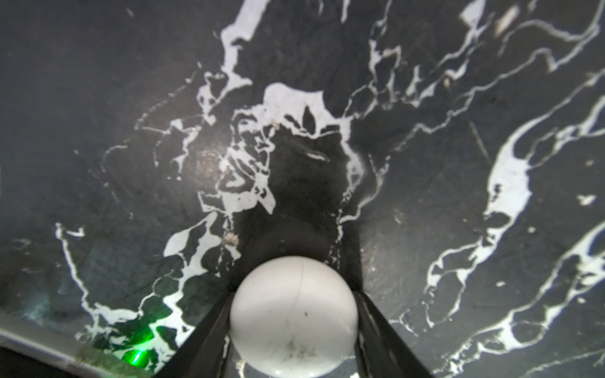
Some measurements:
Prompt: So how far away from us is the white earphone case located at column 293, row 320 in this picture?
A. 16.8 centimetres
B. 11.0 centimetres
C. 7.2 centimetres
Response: C. 7.2 centimetres

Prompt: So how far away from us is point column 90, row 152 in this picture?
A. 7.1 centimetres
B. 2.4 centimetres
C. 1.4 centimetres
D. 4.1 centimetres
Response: A. 7.1 centimetres

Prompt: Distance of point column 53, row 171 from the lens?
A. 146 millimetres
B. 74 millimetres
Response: B. 74 millimetres

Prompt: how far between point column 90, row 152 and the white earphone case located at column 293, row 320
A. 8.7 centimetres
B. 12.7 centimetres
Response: A. 8.7 centimetres

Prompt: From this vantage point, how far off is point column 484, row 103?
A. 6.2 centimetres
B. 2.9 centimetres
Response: A. 6.2 centimetres

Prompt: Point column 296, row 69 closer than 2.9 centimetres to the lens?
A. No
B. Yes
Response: A. No

